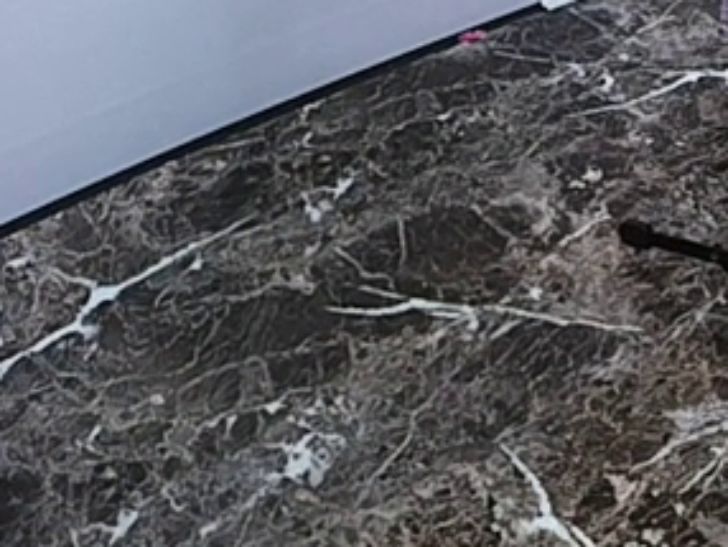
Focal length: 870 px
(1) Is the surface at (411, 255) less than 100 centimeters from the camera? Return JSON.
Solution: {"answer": true}
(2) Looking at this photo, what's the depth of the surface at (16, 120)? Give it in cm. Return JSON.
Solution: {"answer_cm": 51.7}
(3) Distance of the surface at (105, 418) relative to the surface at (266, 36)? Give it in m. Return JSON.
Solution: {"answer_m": 0.292}
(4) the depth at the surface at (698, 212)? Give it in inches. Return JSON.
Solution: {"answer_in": 20.2}
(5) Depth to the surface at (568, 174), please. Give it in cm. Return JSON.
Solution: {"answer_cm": 54.1}
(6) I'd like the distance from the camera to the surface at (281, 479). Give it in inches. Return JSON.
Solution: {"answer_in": 15.9}
